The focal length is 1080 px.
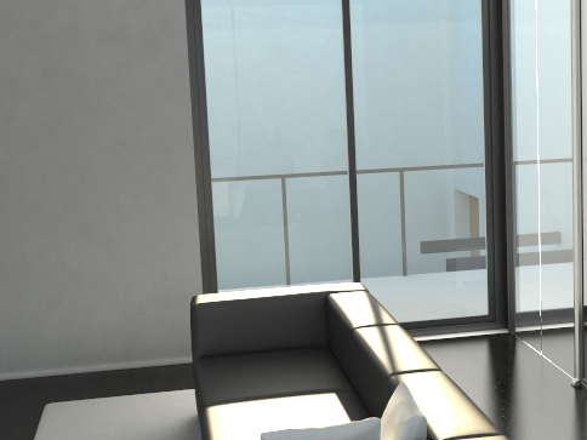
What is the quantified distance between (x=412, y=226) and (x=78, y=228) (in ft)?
6.95

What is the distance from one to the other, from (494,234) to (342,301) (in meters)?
2.13

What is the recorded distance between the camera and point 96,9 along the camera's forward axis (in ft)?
21.4

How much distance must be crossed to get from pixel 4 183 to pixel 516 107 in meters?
3.15

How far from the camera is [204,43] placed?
22.1ft

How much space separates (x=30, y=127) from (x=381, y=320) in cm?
275

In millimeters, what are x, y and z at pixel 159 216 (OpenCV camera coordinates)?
(-815, -23, 6736)

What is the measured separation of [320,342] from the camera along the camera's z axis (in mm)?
5603

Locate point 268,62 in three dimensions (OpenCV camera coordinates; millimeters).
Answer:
(-151, -988, 6786)

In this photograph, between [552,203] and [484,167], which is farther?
[484,167]

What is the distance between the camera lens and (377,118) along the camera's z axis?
22.8 feet

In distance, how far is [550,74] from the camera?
607 cm

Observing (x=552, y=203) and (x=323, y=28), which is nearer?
(x=552, y=203)

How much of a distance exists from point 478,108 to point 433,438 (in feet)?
13.0

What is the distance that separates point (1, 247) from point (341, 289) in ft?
7.34

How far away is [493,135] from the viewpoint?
7.03 meters

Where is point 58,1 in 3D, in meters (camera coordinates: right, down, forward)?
(-1.37, -1.28, 6.49)

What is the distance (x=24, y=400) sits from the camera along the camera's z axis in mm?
6288

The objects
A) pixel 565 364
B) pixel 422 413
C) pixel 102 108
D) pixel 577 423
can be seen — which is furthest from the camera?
pixel 102 108

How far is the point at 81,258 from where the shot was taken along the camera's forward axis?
264 inches

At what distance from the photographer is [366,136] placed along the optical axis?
6951 mm

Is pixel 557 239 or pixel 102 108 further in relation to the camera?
pixel 102 108

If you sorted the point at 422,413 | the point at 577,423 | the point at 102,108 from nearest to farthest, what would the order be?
the point at 422,413, the point at 577,423, the point at 102,108
